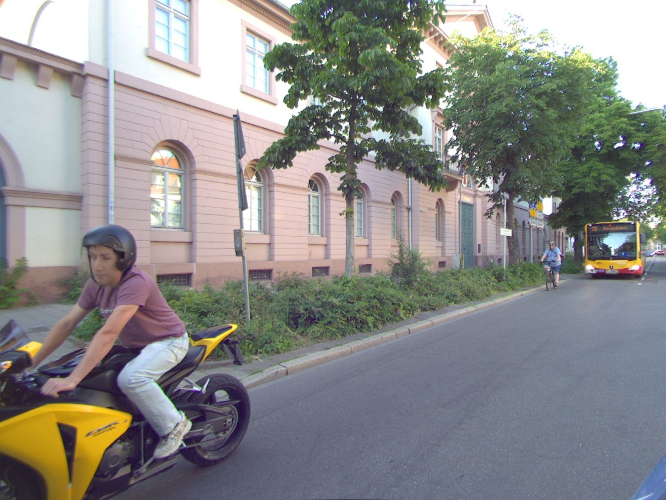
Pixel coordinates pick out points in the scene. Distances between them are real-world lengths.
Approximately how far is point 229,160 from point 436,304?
7.65 metres

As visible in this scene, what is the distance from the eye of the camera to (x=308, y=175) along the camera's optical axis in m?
15.9

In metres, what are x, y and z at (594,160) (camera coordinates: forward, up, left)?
(27.50, 5.87, -17.91)

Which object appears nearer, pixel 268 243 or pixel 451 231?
pixel 268 243

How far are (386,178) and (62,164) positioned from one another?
13736 millimetres

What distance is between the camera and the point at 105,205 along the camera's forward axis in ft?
33.8

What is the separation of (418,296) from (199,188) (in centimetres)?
701

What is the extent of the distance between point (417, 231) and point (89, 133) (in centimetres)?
1582

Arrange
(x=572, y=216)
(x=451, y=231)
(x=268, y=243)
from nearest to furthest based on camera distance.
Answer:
(x=268, y=243) → (x=451, y=231) → (x=572, y=216)

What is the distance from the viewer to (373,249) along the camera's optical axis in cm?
1935

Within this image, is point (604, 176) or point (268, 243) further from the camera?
point (604, 176)

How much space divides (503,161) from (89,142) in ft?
47.0

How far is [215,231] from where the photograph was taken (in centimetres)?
1252

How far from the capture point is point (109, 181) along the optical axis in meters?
10.3

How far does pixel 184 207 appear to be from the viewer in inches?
486

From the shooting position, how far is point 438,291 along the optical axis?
37.5 feet

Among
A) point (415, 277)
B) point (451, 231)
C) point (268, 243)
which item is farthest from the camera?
point (451, 231)

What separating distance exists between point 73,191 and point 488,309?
1064 cm

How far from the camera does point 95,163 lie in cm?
1014

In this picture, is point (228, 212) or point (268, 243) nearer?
point (228, 212)

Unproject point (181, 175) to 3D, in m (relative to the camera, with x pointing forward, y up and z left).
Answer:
(12.32, 2.11, 4.44)

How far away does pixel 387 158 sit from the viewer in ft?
32.4

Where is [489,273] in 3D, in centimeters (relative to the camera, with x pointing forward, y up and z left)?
(1527, -86, -588)
